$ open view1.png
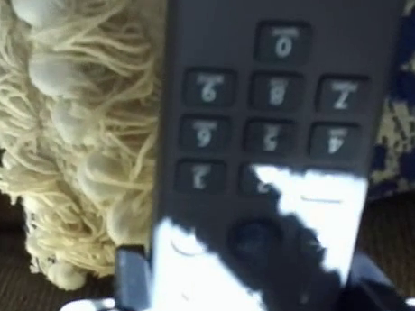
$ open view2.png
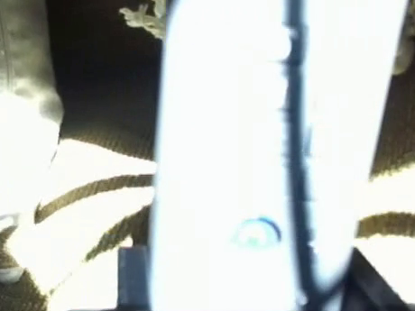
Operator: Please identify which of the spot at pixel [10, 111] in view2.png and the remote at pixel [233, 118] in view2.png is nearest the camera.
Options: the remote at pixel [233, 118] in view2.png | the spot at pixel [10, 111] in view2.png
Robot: the remote at pixel [233, 118] in view2.png
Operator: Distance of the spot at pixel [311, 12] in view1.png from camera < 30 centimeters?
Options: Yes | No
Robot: Yes
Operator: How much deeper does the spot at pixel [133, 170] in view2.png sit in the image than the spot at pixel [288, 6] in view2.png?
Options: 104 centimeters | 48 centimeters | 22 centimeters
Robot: 22 centimeters
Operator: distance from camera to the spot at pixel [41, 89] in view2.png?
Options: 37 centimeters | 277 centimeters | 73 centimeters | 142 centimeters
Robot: 37 centimeters
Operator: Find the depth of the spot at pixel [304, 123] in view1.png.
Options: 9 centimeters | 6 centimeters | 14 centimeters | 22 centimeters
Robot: 14 centimeters
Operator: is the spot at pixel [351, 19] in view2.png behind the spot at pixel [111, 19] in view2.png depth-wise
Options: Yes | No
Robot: No
